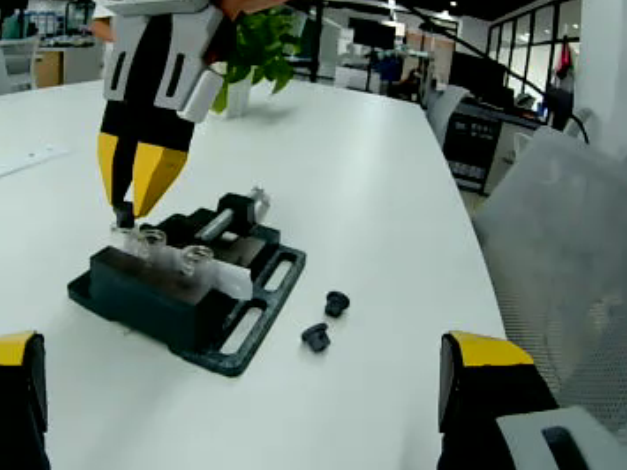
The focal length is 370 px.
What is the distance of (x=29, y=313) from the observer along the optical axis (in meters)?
0.195

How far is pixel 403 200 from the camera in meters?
0.518

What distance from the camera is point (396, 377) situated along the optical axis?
8.98 inches

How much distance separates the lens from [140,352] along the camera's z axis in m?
0.201

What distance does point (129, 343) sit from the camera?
0.205 meters

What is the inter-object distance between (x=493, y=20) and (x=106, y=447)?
25.198 ft

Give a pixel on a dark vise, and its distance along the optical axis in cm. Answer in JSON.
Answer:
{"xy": [226, 308], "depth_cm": 23.2}

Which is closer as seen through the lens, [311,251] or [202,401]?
[202,401]

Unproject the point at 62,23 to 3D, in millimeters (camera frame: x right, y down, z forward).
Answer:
(-3990, -3406, 4348)

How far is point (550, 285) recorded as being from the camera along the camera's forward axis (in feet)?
0.987

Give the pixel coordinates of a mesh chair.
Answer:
(613, 283)

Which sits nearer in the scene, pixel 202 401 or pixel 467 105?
pixel 202 401

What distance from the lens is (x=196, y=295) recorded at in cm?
19.7

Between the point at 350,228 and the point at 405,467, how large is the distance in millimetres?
276

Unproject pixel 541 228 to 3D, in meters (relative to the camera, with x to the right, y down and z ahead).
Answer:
(0.252, 0.003, 0.356)

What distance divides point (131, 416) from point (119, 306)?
0.074 metres

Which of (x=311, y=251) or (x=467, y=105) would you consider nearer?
(x=311, y=251)

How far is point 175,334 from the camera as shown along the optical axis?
202mm

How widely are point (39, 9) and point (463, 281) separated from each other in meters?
6.845
